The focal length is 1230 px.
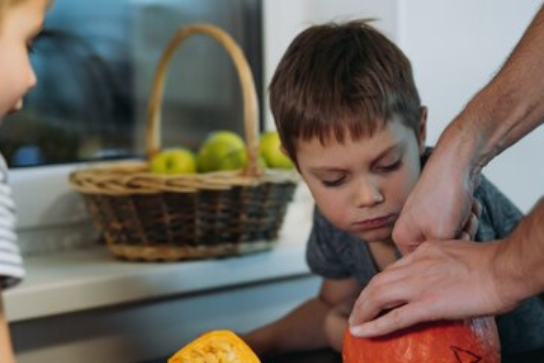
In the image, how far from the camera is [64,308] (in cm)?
189

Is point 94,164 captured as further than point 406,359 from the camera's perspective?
Yes

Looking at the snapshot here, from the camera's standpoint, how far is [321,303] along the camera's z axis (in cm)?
182

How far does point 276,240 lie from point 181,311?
0.20 metres

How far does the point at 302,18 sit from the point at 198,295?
2.32 ft

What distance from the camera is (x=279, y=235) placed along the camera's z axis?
223 centimetres

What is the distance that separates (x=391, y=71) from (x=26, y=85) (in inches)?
29.4

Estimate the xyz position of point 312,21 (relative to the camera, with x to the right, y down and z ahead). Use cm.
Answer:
(8, -33, 251)

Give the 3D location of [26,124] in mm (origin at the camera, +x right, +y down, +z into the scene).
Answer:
(-432, -101, 2179)

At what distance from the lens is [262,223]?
207cm

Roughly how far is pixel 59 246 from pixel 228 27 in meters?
0.60

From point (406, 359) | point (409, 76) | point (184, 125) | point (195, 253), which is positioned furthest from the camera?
point (184, 125)

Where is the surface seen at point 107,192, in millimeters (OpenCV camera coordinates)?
(-259, 17, 1952)

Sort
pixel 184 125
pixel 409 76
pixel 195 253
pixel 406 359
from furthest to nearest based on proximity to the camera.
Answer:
pixel 184 125 > pixel 195 253 > pixel 409 76 > pixel 406 359

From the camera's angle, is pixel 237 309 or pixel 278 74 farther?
pixel 237 309

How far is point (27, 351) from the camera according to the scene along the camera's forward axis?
1.94 meters

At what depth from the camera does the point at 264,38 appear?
8.24ft

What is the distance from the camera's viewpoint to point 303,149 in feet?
5.56

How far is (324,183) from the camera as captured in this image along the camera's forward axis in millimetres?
1695

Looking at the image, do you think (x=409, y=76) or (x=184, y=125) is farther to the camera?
(x=184, y=125)

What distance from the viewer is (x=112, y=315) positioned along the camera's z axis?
2035 mm

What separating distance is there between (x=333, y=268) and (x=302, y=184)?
64cm

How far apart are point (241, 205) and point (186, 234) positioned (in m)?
0.10
